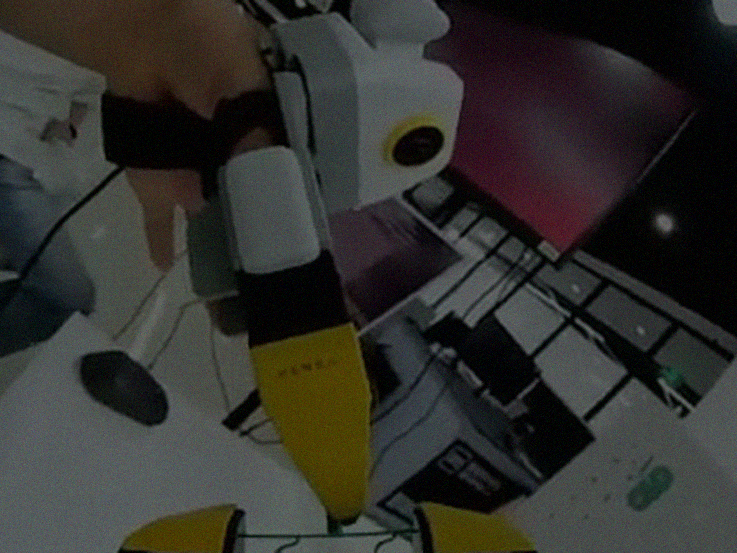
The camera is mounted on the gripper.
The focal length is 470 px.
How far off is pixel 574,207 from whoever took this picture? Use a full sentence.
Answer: The image puts pixel 574,207 at a depth of 0.556 meters.
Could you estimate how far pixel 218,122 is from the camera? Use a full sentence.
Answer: Pixel 218,122 has a depth from the camera of 0.142 meters.
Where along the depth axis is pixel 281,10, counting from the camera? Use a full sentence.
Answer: Pixel 281,10 is at a depth of 5.437 meters.
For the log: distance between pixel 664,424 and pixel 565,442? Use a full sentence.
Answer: The real-world distance between pixel 664,424 and pixel 565,442 is approximately 3.411 meters.
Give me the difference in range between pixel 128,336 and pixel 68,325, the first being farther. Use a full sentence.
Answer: The extra depth of pixel 128,336 over pixel 68,325 is 1.402 meters.
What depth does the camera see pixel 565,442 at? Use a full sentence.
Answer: Pixel 565,442 is at a depth of 3.303 meters.
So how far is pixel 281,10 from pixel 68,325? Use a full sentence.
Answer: Going straight from pixel 281,10 to pixel 68,325 covers 6.208 meters.
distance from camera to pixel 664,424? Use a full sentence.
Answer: The depth of pixel 664,424 is 0.355 meters.
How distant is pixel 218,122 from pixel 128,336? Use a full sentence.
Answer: Pixel 218,122 lies at a distance from pixel 128,336 of about 1.957 meters.
